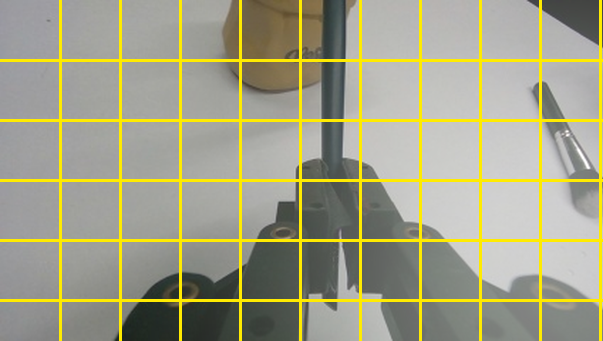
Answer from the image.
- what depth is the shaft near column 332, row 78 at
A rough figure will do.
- 85mm
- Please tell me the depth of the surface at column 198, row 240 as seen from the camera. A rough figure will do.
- 147mm
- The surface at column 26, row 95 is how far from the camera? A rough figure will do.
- 172mm
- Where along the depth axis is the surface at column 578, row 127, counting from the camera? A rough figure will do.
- 291mm
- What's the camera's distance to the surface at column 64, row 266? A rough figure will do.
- 127mm
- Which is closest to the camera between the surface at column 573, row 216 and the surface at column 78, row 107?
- The surface at column 78, row 107
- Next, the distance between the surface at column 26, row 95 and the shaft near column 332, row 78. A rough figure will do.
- 186mm
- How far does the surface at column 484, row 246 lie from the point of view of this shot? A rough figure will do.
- 184mm
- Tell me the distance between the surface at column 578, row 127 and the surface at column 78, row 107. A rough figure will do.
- 407mm
